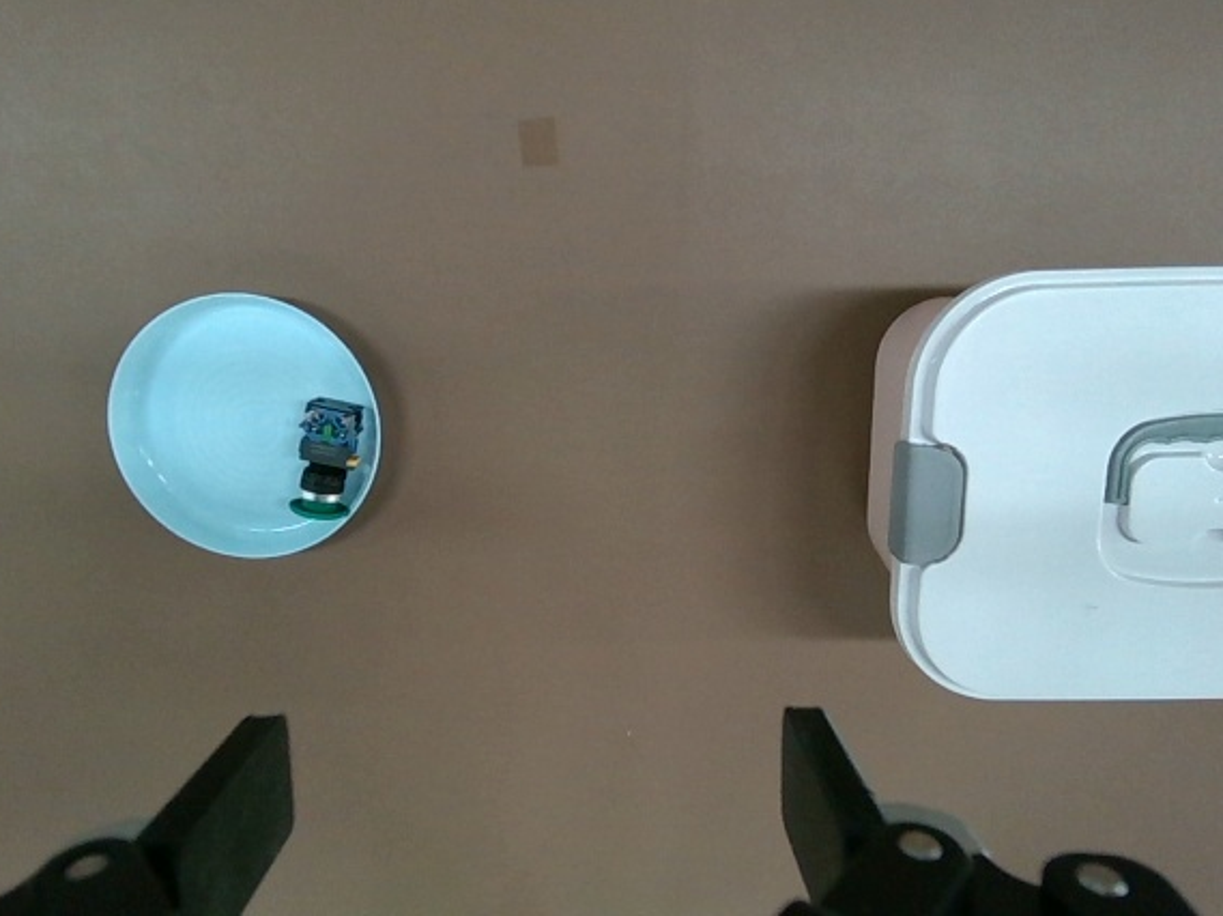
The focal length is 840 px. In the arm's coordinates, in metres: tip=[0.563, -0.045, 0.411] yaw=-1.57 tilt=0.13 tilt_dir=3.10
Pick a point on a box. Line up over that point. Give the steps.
Box: pixel (1082, 508)
Spot straight below the gripper: (581, 366)
Error right in the image ≈ 0.263 m
Error up in the image ≈ -0.053 m
Image right, in the arm's axes = (cos(yaw), sin(yaw)) = (cos(-1.57), sin(-1.57)) = (0.001, -1.000)
Image up, in the arm's axes = (-sin(yaw), cos(yaw)) = (1.000, 0.001)
Move = error right × image right + error up × image up = 0.263 × (0.001, -1.000) + (-0.053) × (1.000, 0.001) = (-0.053, -0.263) m
Goal = tip + move = (0.563, -0.045) + (-0.053, -0.263) = (0.510, -0.308) m
Distance to move = √((-0.053)² + (-0.263)²) = 0.268 m
Lined up already (within 0.02 m)? 0.268 ≥ 0.02, so no
